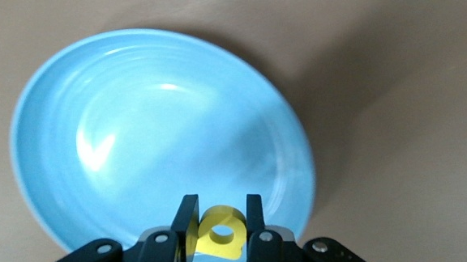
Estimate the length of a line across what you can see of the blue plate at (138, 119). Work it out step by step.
True span ~ 18.7 cm
Edges: (12, 145), (301, 127)
Apparent span = sqrt((301 - 12)**2 + (145 - 127)**2) = 290 px
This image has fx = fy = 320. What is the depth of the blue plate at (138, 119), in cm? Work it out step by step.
Distance from the camera = focal length * true span / apparent span = 320 * 18.7 / 290 = 20.6 cm
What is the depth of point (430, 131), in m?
0.197
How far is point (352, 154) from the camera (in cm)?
20.8
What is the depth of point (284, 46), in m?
0.191
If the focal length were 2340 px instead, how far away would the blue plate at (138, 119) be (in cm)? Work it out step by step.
Distance from the camera = focal length * true span / apparent span = 2340 * 18.7 / 290 = 150.9 cm
